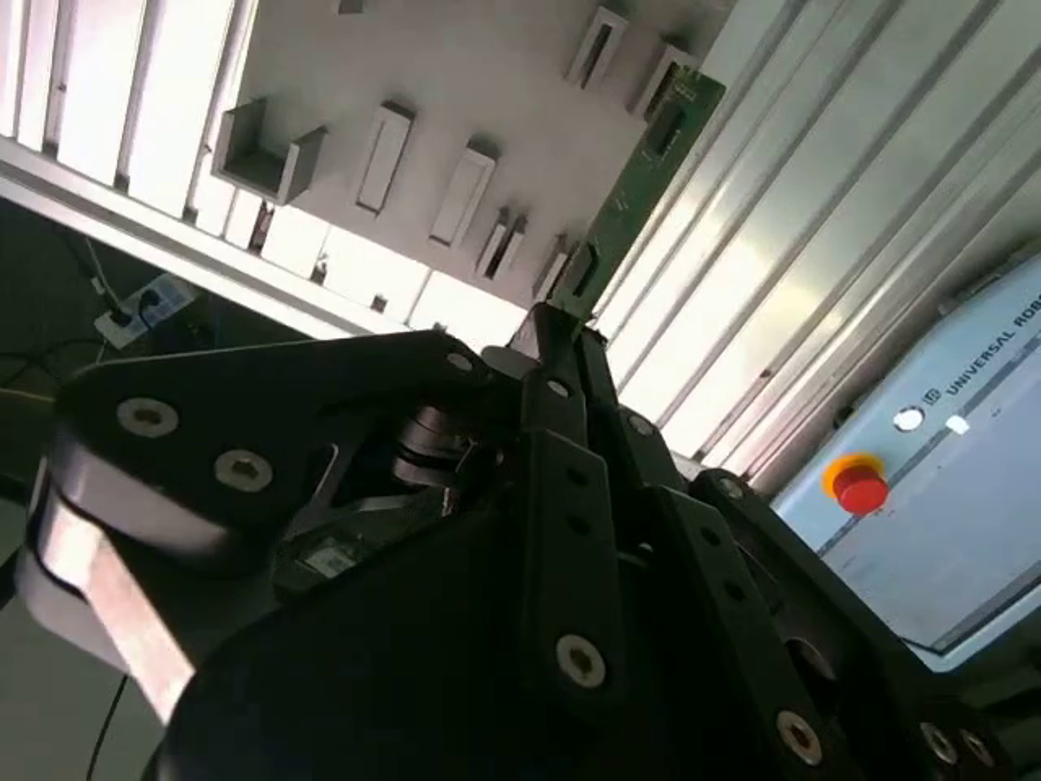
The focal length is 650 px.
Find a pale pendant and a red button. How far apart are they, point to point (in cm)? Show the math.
Pale pendant: pixel (942, 490), depth ≈ 40.9 cm
Red button: pixel (858, 482), depth ≈ 38.0 cm
Gap in the image plane ≈ 7.1 cm
Depth gap = 40.9 − 38.0 = 2.9 cm
Total distance = √(gap in the image plane² + depth gap²) = √(7.1² + 2.9²) = 7.7 cm
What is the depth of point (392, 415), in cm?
10.2
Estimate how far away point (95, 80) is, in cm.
33.1
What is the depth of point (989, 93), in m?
0.319
